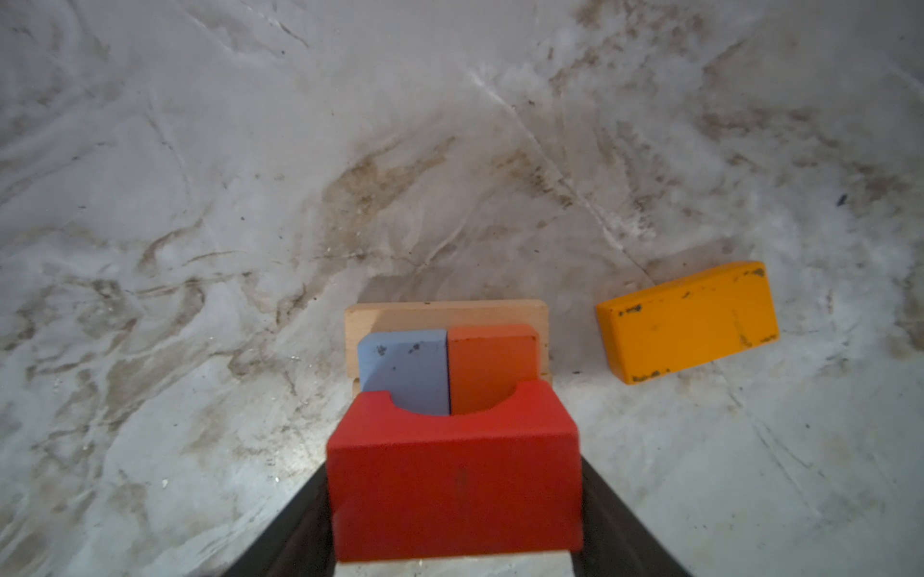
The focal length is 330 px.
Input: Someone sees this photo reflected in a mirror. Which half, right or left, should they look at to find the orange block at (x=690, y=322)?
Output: left
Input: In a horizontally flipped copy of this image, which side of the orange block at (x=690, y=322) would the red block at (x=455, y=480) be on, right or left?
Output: right
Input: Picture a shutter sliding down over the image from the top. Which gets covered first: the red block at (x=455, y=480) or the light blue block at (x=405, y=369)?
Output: the light blue block
